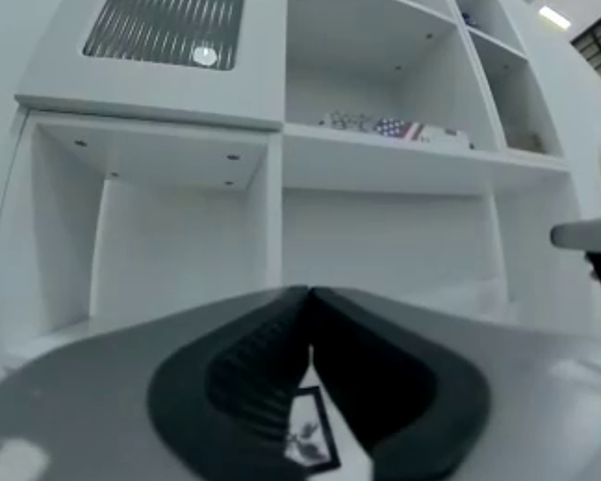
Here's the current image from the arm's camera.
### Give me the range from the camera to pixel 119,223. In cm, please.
Pixel 119,223 lies at roughly 48.2 cm from the camera.

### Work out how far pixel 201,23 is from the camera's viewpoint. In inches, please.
Pixel 201,23 appears at a camera distance of 10.5 in.

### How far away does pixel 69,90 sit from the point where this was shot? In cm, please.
The distance from the camera to pixel 69,90 is 21.2 cm.

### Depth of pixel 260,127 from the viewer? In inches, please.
Relative to the camera, pixel 260,127 sits at a depth of 11.2 in.

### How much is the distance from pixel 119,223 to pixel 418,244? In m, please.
The segment joining pixel 119,223 and pixel 418,244 has a length of 0.648 m.

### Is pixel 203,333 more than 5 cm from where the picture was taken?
yes

